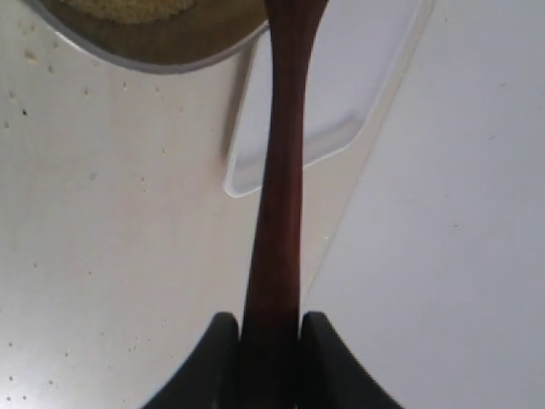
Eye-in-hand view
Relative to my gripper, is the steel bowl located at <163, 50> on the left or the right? Left
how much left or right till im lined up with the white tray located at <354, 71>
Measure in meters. 0.073 m to the right
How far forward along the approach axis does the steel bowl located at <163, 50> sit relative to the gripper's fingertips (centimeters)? 7.2 cm
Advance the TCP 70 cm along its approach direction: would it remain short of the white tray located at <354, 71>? No
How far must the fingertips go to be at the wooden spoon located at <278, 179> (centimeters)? 4.1 cm
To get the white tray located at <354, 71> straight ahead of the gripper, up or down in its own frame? Up
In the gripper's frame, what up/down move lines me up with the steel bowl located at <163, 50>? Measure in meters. 0.067 m up
